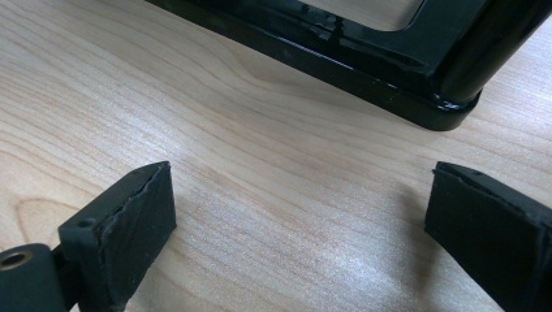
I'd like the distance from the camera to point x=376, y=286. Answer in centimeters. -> 8.9
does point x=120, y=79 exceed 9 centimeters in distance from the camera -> Yes
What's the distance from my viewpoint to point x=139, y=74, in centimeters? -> 13.2
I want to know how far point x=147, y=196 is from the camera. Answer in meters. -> 0.069
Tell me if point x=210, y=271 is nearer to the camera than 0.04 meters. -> No
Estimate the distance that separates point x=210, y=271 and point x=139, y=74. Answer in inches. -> 3.8
